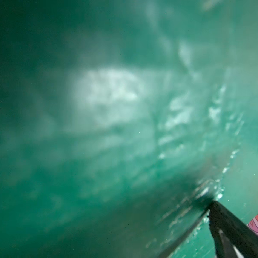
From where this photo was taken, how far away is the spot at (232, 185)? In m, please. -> 0.10 m
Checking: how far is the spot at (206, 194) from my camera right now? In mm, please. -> 85 mm
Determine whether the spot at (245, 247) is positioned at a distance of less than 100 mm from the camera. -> yes
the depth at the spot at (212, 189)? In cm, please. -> 9 cm
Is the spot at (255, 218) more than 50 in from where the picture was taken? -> no
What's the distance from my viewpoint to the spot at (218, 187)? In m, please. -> 0.09 m
